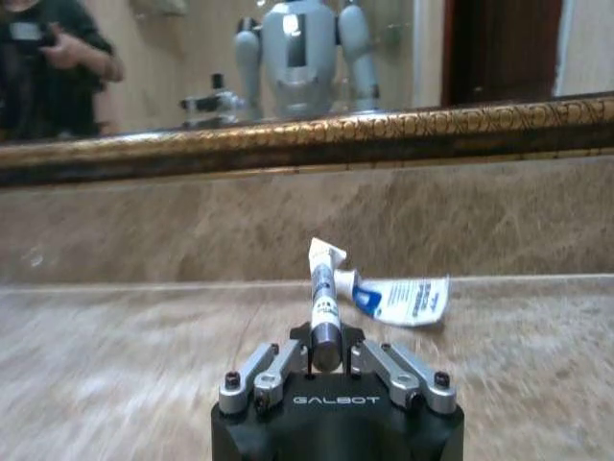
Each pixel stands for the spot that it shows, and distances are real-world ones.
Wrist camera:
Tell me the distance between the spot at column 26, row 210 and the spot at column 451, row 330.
Around 0.638 meters

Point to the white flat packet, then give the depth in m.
column 404, row 298, 0.381 meters

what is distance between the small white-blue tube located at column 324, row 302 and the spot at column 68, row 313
Around 0.421 meters

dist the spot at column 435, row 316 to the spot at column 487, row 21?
Around 1.300 meters

